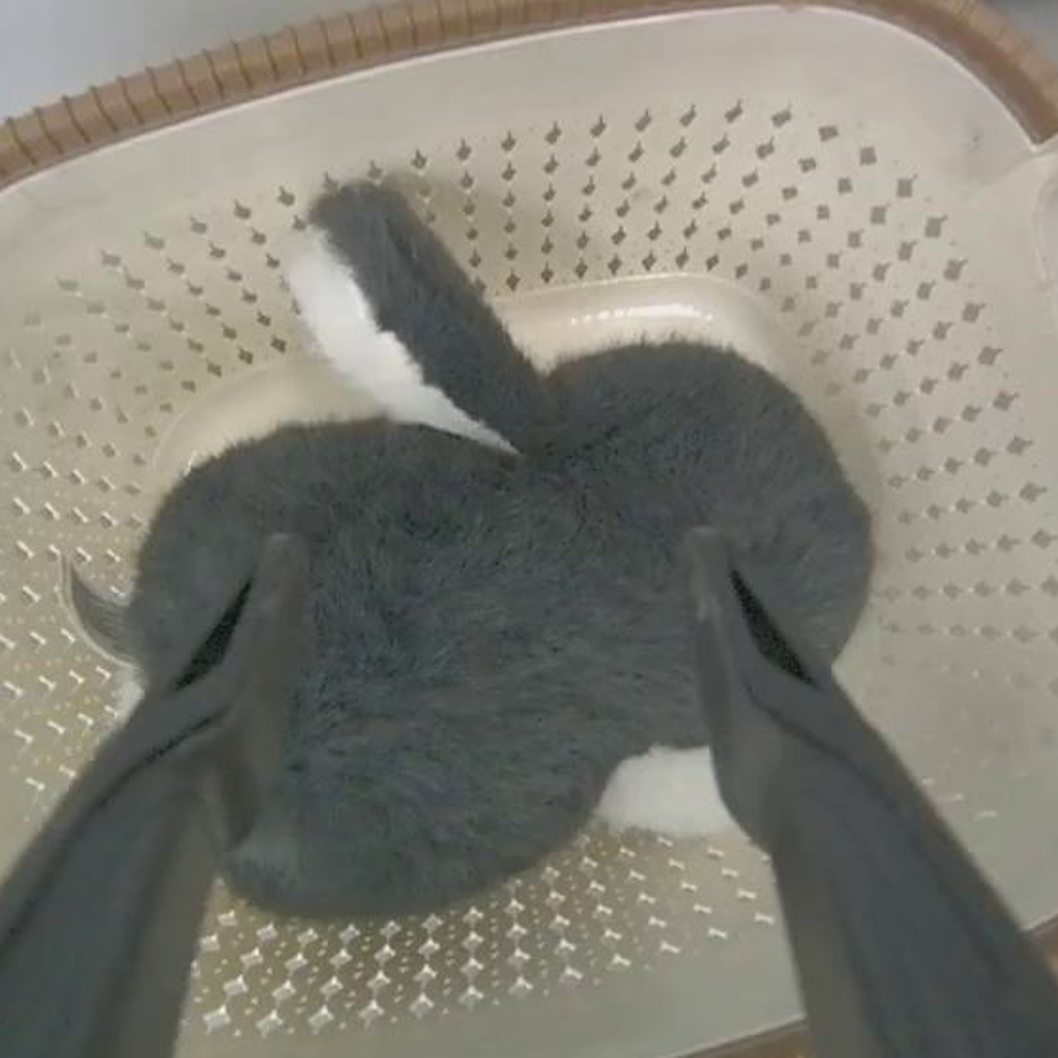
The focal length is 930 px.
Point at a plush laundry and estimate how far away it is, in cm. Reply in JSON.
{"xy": [509, 685], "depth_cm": 22.9}
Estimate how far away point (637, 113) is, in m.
0.25
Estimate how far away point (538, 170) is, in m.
0.27
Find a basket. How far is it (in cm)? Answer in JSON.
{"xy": [452, 20], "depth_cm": 21.5}
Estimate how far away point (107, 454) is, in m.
0.29
